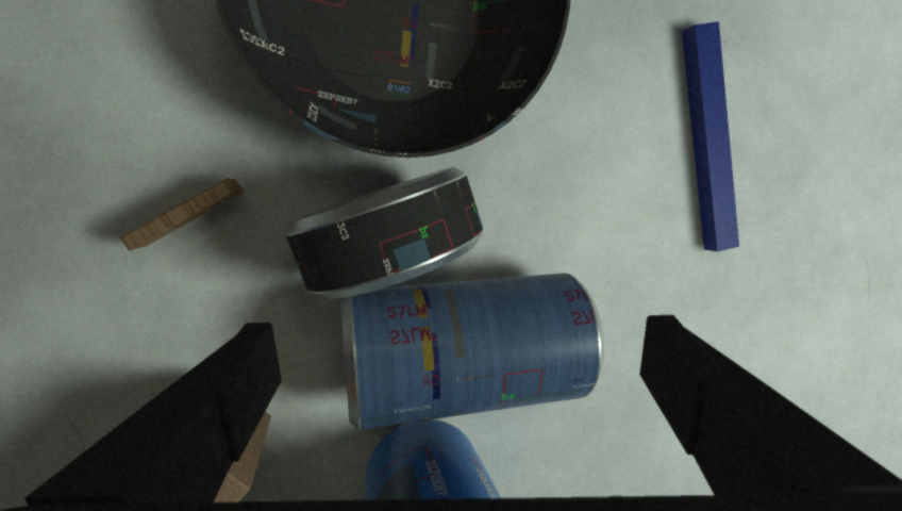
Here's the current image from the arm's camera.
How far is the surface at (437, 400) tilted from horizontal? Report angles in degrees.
25
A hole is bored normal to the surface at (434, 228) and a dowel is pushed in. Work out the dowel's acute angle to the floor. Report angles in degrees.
71
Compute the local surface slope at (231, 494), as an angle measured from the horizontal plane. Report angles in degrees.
0
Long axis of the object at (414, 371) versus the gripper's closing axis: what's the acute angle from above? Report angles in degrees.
1
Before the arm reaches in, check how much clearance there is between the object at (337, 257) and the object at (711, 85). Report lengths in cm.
15.6
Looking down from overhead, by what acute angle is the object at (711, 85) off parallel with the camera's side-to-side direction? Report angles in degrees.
79
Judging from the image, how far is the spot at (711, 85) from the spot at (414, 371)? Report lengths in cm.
23.7
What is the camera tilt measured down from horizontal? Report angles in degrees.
75
